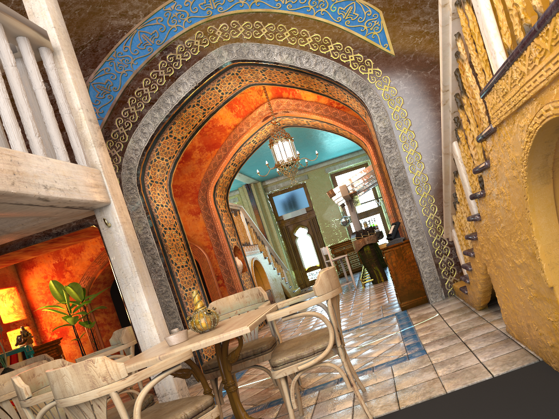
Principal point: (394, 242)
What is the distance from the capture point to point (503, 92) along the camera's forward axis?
8.47ft

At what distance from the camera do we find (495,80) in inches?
103

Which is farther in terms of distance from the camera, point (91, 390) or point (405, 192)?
point (405, 192)

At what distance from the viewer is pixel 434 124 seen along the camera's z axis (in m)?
7.10

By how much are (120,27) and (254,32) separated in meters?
1.94

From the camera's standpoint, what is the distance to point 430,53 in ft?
23.2

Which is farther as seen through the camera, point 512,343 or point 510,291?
point 512,343

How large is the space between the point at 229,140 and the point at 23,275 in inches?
205

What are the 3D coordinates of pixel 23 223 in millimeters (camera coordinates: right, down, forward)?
(-3622, -191, 4567)

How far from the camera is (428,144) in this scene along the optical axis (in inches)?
280

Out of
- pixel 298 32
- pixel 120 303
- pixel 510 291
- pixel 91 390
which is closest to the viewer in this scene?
pixel 91 390

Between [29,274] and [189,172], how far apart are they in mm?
3989

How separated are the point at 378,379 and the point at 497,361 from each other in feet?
3.84

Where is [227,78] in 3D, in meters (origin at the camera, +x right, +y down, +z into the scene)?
(-2.61, -2.58, 7.28)

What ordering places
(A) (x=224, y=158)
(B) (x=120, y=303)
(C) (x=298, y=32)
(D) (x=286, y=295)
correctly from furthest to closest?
(D) (x=286, y=295) > (B) (x=120, y=303) > (A) (x=224, y=158) > (C) (x=298, y=32)

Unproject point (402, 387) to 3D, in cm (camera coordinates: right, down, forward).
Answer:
(11, 122, 395)

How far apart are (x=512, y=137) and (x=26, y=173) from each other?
3754 mm

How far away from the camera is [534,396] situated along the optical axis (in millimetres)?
3022

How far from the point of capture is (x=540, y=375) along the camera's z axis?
3322mm

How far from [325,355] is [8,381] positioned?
9.25 ft

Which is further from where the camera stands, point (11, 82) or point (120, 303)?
point (120, 303)

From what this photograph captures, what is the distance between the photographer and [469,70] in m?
3.44

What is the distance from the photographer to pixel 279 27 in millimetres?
6950
